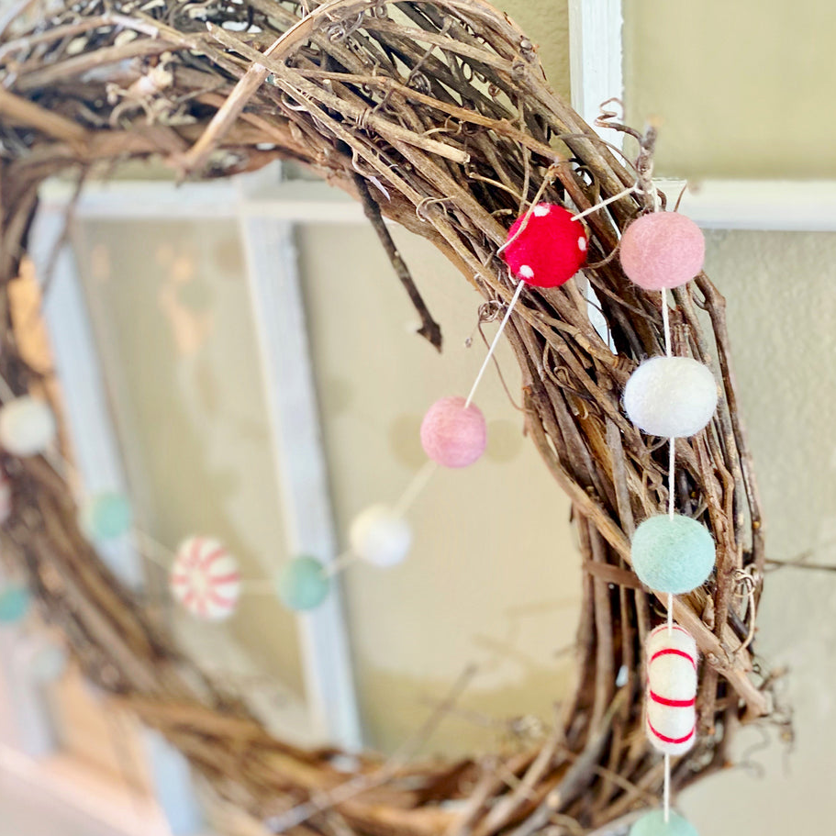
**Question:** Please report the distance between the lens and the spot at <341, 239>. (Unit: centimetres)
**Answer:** I'd say 55.1 cm.

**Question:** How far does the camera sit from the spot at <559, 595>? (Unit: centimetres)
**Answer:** Roughly 55.2 cm from the viewpoint.

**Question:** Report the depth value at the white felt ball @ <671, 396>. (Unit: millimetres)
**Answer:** 372 mm, roughly.

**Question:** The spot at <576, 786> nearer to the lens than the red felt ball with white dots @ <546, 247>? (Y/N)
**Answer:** N

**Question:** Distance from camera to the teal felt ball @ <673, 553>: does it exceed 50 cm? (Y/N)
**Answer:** N

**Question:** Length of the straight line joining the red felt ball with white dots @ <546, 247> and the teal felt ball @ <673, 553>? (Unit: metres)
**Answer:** roughly 0.093 m

